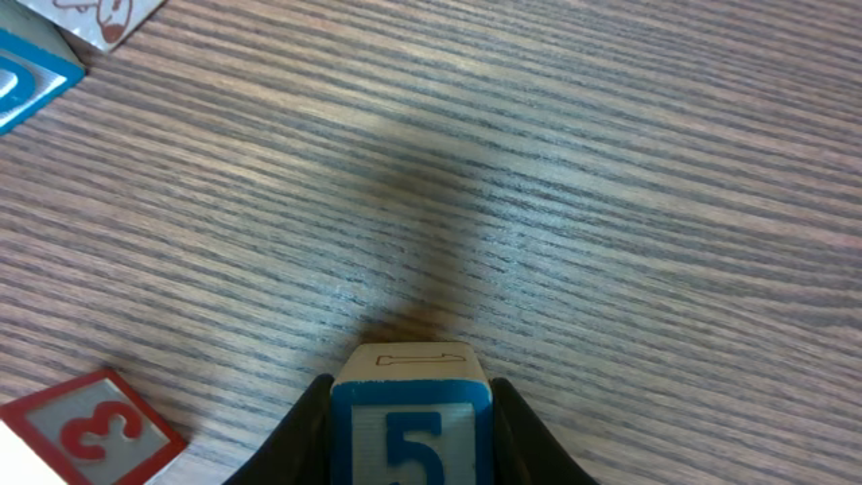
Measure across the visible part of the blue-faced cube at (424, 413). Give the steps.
Real size: about 2.8 cm
Edge pixels: (333, 413), (492, 413)
Size in pixels = 492 - 333 = 159 px
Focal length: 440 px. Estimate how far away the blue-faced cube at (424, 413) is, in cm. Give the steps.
Depth = focal length * real size / size in pixels = 440 * 2.8 / 159 = 7.7 cm
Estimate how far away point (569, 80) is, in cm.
11.3
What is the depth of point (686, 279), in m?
0.113
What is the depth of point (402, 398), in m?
0.076
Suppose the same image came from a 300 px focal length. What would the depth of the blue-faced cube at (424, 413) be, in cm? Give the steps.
Depth = focal length * real size / size in pixels = 300 * 2.8 / 159 = 5.3 cm
